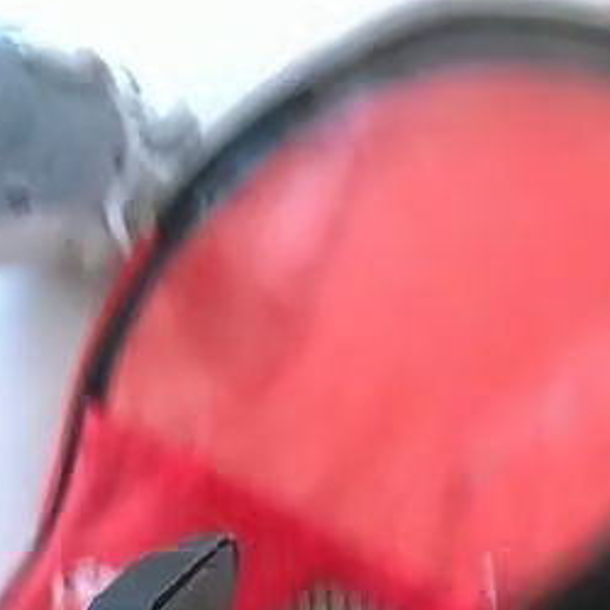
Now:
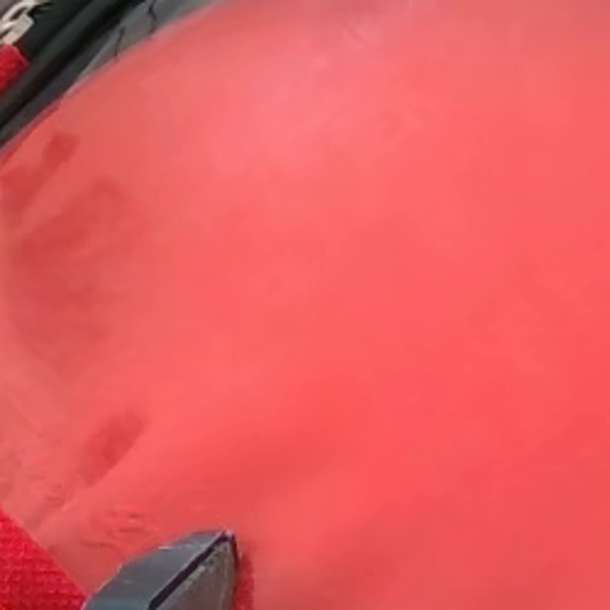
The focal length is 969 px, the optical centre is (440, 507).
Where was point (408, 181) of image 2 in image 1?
[385, 280]
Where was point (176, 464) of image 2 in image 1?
[285, 454]
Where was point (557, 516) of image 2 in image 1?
[495, 425]
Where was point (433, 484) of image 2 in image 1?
[424, 428]
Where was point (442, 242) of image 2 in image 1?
[409, 306]
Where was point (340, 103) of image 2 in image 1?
[339, 249]
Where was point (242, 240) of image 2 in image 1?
[299, 334]
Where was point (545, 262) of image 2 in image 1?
[469, 300]
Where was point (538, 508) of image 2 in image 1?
[484, 425]
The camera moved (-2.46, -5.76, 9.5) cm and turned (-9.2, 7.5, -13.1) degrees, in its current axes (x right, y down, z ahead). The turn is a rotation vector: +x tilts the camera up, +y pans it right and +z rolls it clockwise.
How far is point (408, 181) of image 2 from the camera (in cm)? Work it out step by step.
Match in image 1: (385, 280)
Lens distortion: small
With the camera's turn undone = (385, 280) rotated by (9.2, -7.5, 13.1) degrees = (326, 83)
Shift in y = 83 − 181 = -98 px
Pixels from centre = 83 − 507 = -424 px
Depth = (focal length × move down − pixels from centre × move ahead) / shift = (969 × (-5.76) − (-424) × 9.5) / (-98) = (-5581.44 − (-4028)) / (-98) = -1553.44 / (-98) = 15.9 cm
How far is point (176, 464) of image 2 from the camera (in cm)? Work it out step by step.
Match in image 1: (285, 454)
Lens distortion: small
With the camera's turn undone = (285, 454) rotated by (9.2, -7.5, 13.1) degrees = (182, 241)
Shift in y = 241 − 464 = -223 px
Pixels from centre = 241 − 507 = -266 px
Depth = (focal length × move down − pixels from centre × move ahead) / shift = (969 × (-5.76) − (-266) × 9.5) / (-223) = (-5581.44 − (-2527)) / (-223) = -3054.44 / (-223) = 13.7 cm
